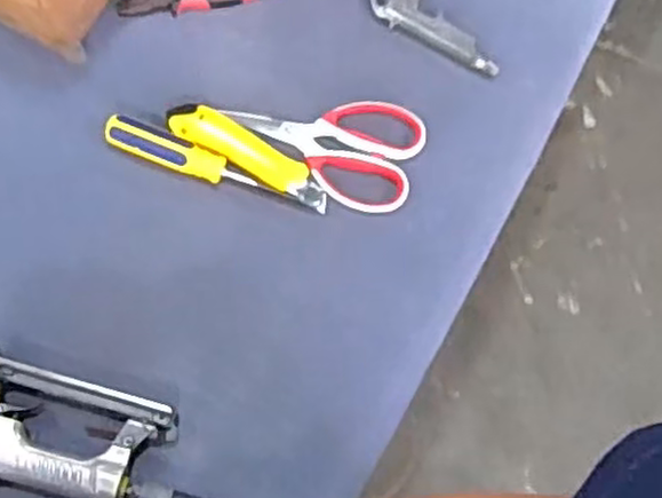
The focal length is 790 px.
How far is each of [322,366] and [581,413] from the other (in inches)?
34.83

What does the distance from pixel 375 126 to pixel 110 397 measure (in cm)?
34.3

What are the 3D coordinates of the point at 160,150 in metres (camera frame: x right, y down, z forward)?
(-0.157, -0.089, 0.727)

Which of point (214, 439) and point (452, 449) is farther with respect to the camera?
point (452, 449)

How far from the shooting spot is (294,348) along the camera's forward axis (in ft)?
2.30

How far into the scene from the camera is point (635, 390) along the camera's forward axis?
1.47 m

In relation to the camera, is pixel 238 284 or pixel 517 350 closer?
pixel 238 284

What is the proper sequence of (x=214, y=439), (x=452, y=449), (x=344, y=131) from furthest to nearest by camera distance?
(x=452, y=449) → (x=344, y=131) → (x=214, y=439)

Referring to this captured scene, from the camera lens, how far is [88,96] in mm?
735

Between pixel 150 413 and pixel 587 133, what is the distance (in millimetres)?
1173

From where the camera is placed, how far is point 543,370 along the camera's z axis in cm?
148.4

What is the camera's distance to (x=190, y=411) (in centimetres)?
68.0

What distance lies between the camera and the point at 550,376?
1479 mm

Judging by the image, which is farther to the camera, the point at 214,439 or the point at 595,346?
the point at 595,346

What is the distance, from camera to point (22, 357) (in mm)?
669

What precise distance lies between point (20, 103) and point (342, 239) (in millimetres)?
327

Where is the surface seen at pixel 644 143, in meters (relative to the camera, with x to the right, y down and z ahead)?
(0.546, -0.177, 1.613)

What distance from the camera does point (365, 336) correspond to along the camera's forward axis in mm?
715

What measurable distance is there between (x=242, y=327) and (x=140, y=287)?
10.0 centimetres

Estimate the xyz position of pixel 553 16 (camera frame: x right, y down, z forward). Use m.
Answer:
(0.193, -0.205, 0.813)

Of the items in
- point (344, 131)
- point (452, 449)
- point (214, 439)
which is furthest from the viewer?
point (452, 449)

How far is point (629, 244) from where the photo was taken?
5.112 feet

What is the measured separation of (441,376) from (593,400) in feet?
0.83
